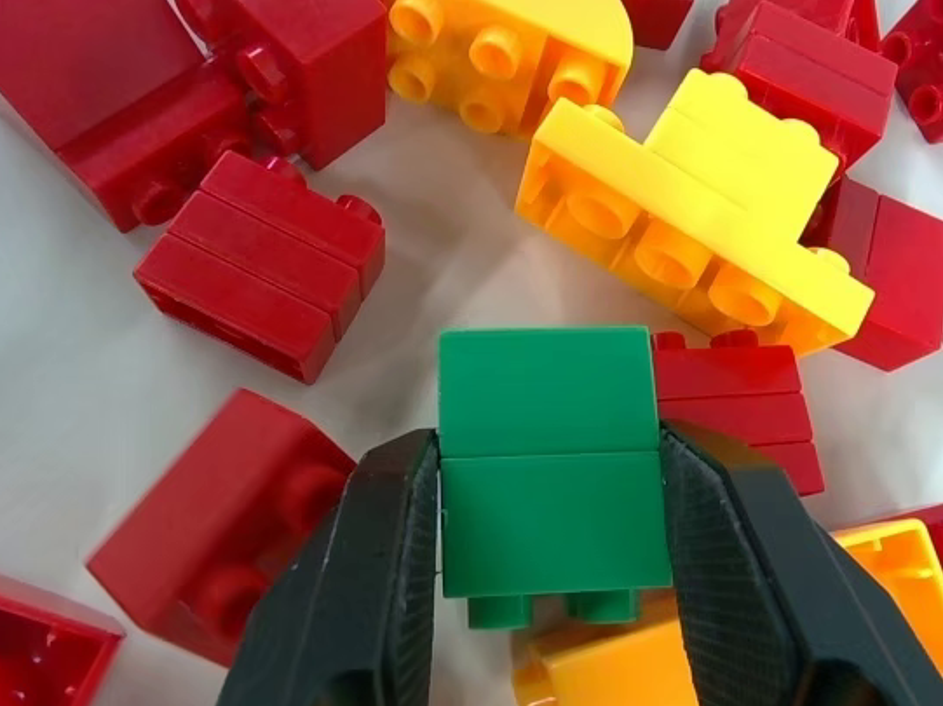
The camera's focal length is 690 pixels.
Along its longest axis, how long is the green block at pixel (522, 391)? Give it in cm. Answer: 3.0 centimeters
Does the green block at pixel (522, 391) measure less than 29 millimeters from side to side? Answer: Yes
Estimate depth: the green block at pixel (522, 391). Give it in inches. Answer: 3.9 inches
